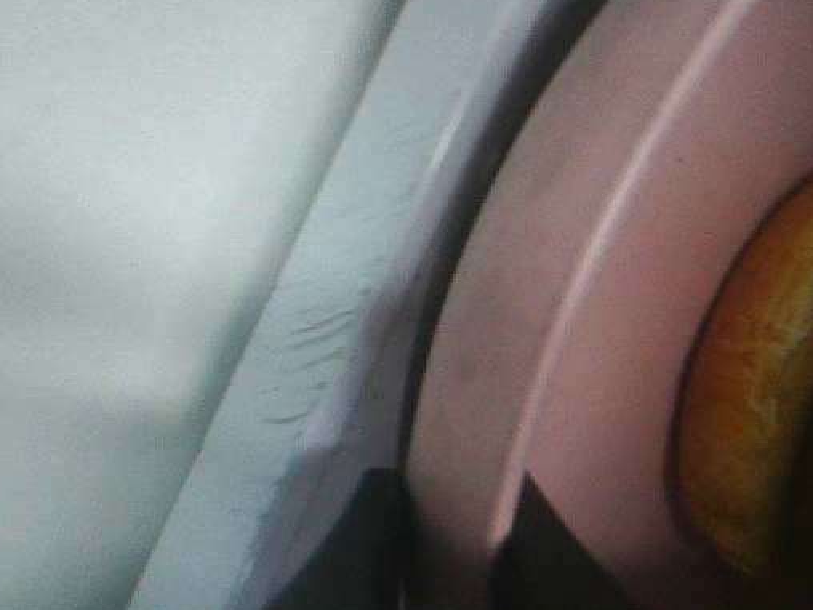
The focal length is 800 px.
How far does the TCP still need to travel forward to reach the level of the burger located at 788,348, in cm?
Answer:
The burger located at 788,348 is 5.3 cm ahead.
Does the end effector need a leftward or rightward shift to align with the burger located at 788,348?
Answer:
Right, that's it.
